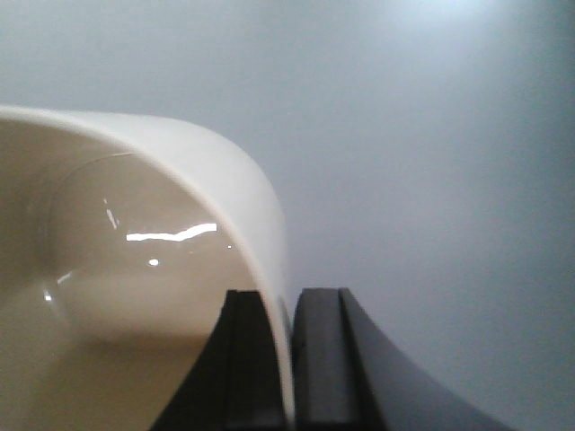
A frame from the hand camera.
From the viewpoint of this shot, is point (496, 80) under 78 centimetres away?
nope
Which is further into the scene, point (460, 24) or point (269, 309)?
point (460, 24)
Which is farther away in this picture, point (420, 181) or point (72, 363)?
point (420, 181)
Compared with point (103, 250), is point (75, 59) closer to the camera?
nope
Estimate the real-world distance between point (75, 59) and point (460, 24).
~109.2 centimetres
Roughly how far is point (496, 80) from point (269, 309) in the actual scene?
~122.9 centimetres
